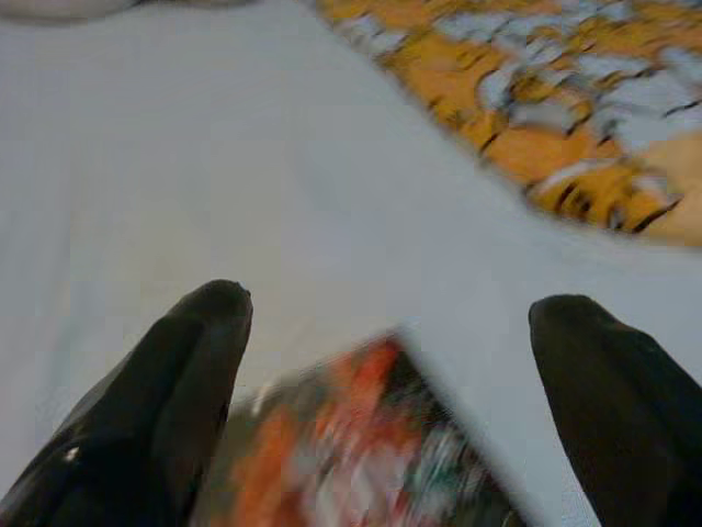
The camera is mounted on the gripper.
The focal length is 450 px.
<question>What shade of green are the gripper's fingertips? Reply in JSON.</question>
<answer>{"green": false, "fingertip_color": "black"}</answer>
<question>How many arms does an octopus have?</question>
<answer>Eight arms</answer>
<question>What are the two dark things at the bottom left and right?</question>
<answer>Gripper fingers</answer>
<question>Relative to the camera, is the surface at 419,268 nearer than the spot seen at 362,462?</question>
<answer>No.</answer>
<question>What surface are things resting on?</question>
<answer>They are on a plain, whitish surface.</answer>
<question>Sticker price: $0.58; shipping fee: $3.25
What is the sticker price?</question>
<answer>The sticker price is $0.58.</answer>
